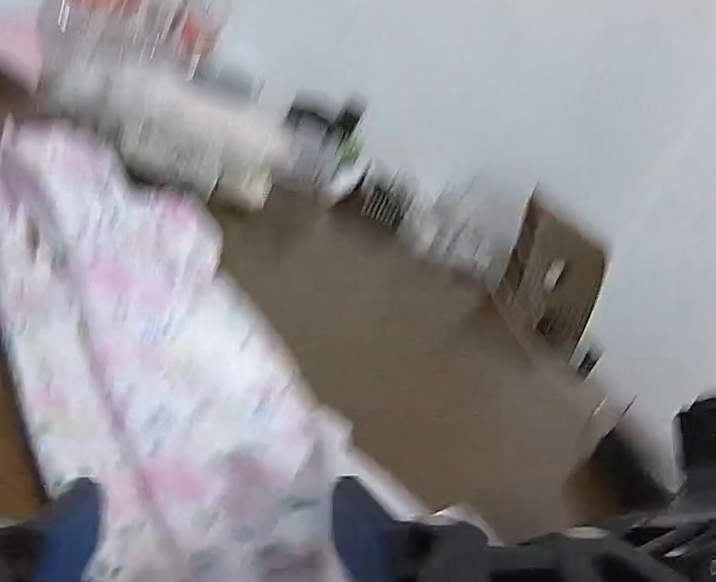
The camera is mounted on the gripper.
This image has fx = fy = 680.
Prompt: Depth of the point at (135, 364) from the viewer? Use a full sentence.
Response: The point at (135, 364) has a depth from the camera of 28.0 cm.

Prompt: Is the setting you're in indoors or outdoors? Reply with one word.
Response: Indoors

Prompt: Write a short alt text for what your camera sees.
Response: A blurry, tilted view of pink-flowered white fabric beside a brown surface, with assorted items along a pale wall.

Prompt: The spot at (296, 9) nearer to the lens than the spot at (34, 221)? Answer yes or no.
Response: No.

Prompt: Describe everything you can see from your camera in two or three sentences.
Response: The view is tilted and blurred by motion, with white fabric patterned in pink flowers filling the left side and parts of a dark gripper along the bottom edge. Beyond the fabric is a plain brown surface, with a row of blurry items along a pale wall, including a brown box-like object on the right. More pale, bundled-looking material sits toward the upper left.

